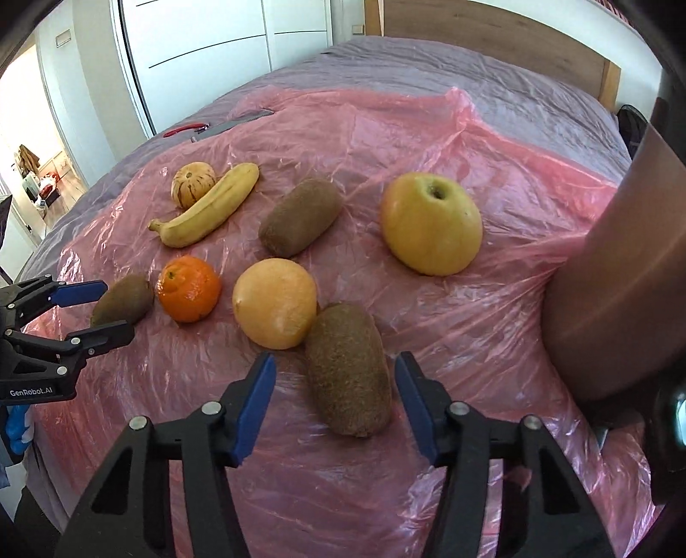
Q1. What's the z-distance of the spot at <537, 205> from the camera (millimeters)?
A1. 182 mm from the camera.

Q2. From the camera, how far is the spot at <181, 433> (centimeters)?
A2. Looks like 6.3 cm.

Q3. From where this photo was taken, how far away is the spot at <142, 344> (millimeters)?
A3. The spot at <142, 344> sits about 149 mm away.

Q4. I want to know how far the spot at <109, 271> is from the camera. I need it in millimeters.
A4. Approximately 187 mm.

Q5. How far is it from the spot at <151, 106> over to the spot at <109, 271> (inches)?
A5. About 32.8 in, straight-line.

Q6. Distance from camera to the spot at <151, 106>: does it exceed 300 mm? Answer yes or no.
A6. yes

